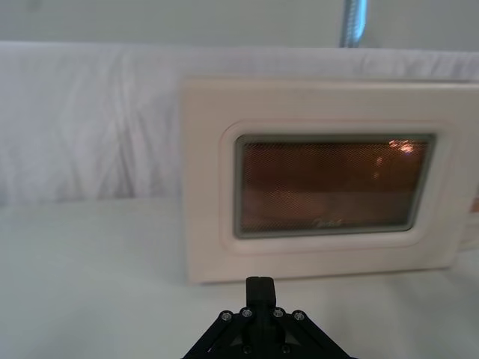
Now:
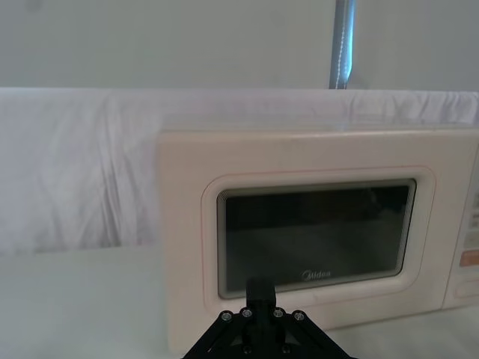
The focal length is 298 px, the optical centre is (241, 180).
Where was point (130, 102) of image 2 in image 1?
[143, 57]
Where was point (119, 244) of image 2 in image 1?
[134, 196]
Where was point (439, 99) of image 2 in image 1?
[451, 59]
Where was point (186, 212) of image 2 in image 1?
[208, 156]
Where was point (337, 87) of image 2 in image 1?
[348, 46]
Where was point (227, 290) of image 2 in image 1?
[243, 231]
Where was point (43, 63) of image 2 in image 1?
[51, 16]
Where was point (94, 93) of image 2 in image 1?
[107, 47]
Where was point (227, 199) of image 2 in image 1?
[245, 144]
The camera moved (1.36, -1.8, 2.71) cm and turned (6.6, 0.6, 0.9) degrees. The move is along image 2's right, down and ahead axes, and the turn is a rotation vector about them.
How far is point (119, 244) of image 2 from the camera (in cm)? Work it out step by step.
Same point in image 1: (134, 196)
Lens distortion: small
Corrected for the turn = (134, 196) rotated by (-6.6, -0.6, -0.9) degrees = (130, 233)
Shift in x = 130 - 119 = 11 px
Pixels from centre = 130 - 241 = -111 px
Depth = (focal length × move right - pixels from centre × move ahead) / shift = (298 × 1.36 - (-111) × 2.71) / 11 = (405.28 - (-300.81)) / 11 = 706.09 / 11 = 64.2 cm
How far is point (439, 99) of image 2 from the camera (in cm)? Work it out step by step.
Same point in image 1: (451, 59)
Lens distortion: small
Corrected for the turn = (451, 59) rotated by (-6.6, -0.6, -0.9) degrees = (437, 95)
Shift in y = 95 - 99 = -4 px, too small to triangulate
Estimated depth ≈ 72.3 cm
